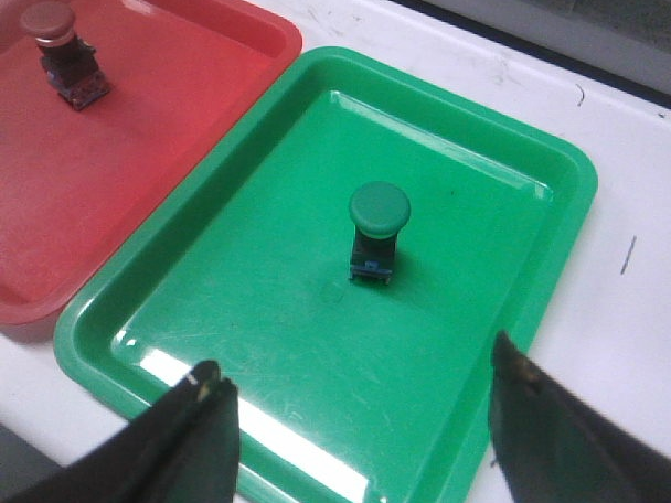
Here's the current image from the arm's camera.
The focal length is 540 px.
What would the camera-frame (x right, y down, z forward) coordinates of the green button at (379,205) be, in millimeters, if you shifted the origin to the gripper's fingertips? (15, -57, 210)
